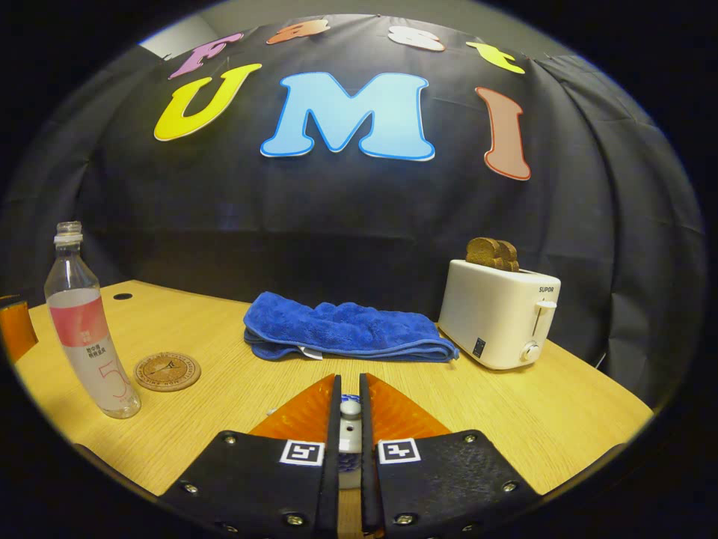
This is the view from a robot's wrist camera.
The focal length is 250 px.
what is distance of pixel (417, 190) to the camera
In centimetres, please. 43.9 centimetres or so.
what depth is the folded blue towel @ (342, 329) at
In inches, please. Somewhere near 12.8 inches.
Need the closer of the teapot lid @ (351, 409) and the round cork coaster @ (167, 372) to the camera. The teapot lid is closer to the camera.
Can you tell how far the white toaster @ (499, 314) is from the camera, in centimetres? Looks like 26.8 centimetres.
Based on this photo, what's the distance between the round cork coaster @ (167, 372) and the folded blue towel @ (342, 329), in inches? It's about 9.5 inches.
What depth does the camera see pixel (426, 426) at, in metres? Looks like 0.078 metres.
